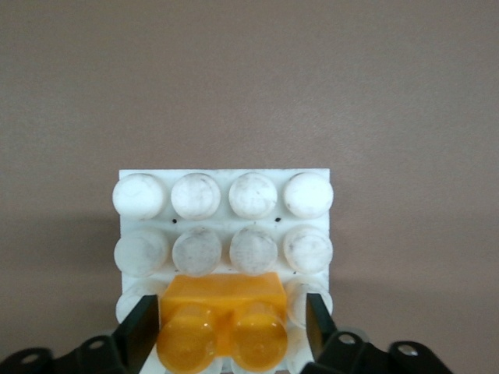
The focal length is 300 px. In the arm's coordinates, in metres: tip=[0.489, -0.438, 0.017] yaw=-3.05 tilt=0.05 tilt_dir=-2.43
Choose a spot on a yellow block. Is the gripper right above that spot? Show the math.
Yellow block: at (221, 323)
Where the gripper would land: (233, 304)
Gap right in the image ≈ -0.005 m
Gap up in the image ≈ 0.001 m
Image right, in the arm's axes = (cos(yaw), sin(yaw)) = (cos(-3.05), sin(-3.05)) = (-0.996, -0.091)
Image up, in the arm's axes = (-sin(yaw), cos(yaw)) = (0.091, -0.996)
Move = gap right × image right + gap up × image up = -0.005 × (-0.996, -0.091) + 0.001 × (0.091, -0.996) = (0.005, -0.001) m
Target = tip + move = (0.489, -0.438) + (0.005, -0.001) = (0.494, -0.439) m
Length of the move = √(0.005² + (-0.001)²) = 0.005 m
Lined up (within 0.02 m)? 0.005 < 0.02, so yes
